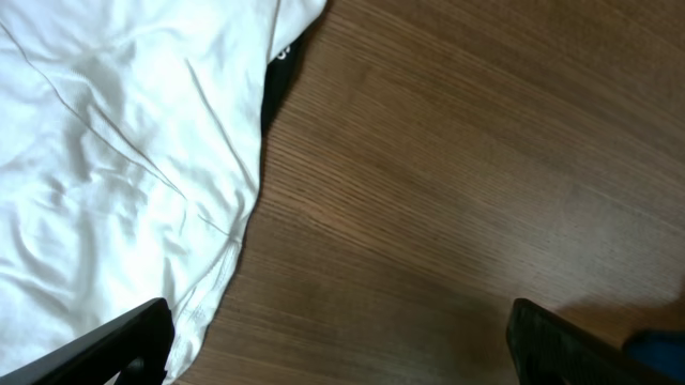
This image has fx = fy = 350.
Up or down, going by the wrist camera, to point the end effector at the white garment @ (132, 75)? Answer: Up.
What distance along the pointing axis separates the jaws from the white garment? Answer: 10.0 cm.
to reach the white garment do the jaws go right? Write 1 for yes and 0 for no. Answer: 0
